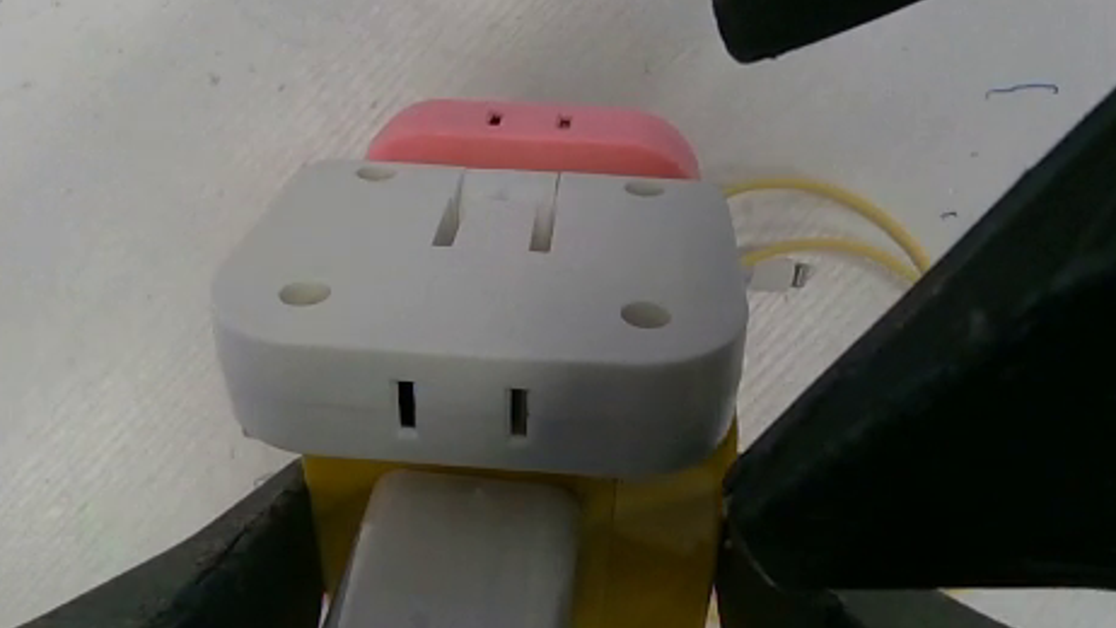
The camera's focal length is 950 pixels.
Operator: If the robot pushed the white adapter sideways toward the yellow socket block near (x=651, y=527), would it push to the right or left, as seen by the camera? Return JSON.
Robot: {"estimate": "right"}
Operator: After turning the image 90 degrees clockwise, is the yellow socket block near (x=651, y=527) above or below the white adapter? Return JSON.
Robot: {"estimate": "below"}
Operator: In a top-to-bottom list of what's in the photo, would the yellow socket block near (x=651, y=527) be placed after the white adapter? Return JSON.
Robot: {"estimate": "yes"}
